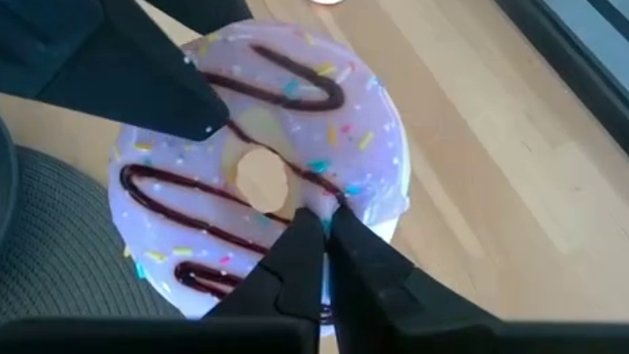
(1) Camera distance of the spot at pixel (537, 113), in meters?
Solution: It's roughly 0.36 meters from the lens.
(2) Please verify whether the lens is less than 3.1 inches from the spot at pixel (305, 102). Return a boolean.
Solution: false
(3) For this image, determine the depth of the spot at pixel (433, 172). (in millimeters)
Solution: It's roughly 329 millimeters from the lens.
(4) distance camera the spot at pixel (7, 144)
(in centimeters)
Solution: Depth: 28 centimeters.
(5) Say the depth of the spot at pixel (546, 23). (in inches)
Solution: 15 inches.
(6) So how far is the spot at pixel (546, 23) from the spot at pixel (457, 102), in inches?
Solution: Approximately 4 inches.
